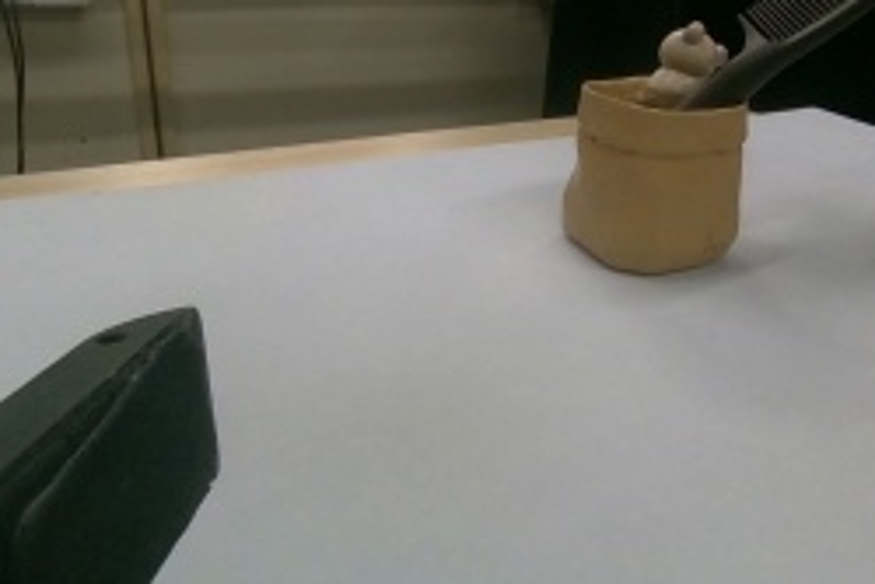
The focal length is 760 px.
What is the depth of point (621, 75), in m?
1.409
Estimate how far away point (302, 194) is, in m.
0.399
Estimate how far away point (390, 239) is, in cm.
36.2
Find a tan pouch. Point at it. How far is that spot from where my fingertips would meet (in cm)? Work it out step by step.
Where the fingertips would meet: pixel (559, 338), depth: about 11.4 cm
Tan pouch: pixel (656, 180), depth: about 32.8 cm
Ahead = object depth - fingertip depth = 32.8 - 11.4 = 21.4 cm
Right of the fingertips: about 6.0 cm
Down from the fingertips: about -5.4 cm
Straight-line distance = sqrt(ahead^2 + right^2 + down^2) = sqrt(21.4^2 + 6.0^2 + (-5.4)^2) = 22.9 cm
